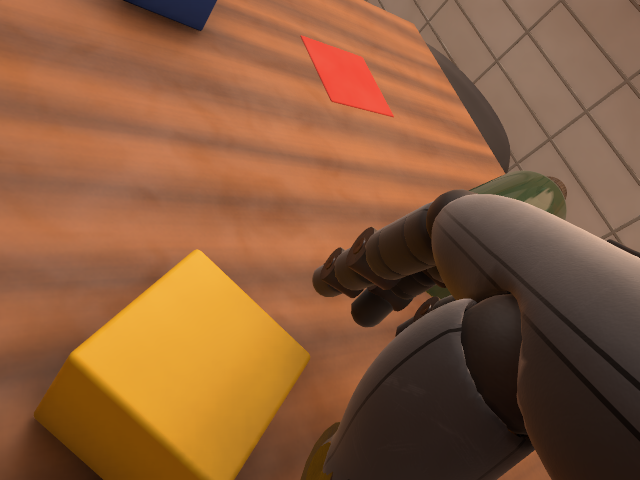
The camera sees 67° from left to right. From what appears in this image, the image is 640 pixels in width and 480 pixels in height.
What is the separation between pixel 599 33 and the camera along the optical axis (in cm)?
107.7

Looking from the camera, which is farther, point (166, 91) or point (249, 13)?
point (249, 13)

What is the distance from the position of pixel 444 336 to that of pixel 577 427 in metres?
0.027

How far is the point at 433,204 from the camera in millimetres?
141

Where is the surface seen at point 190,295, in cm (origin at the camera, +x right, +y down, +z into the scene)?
(-4.0, 1.7, 14.9)

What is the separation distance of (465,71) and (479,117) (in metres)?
0.436

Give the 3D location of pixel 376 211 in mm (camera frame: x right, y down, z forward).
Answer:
(39, -20, 330)

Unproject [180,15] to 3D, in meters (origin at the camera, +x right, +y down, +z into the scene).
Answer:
(-0.089, -0.144, 0.309)

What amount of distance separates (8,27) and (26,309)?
149 millimetres

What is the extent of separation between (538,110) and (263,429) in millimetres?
1236

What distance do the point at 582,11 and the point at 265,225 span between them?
1173 millimetres

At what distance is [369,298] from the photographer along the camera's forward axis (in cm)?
21.2

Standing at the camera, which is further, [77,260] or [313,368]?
[313,368]

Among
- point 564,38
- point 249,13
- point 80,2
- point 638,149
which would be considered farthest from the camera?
point 564,38

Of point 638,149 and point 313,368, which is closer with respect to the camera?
point 313,368

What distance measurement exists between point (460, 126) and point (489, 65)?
90.3cm

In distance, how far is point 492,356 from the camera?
3.14 inches

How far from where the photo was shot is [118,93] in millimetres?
251

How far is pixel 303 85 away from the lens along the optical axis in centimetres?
36.3

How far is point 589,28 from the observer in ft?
3.586

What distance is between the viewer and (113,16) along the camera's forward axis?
0.281m

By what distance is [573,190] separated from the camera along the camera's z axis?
112.0 cm

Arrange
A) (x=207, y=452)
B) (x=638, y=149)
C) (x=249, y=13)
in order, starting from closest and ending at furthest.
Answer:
(x=207, y=452)
(x=249, y=13)
(x=638, y=149)
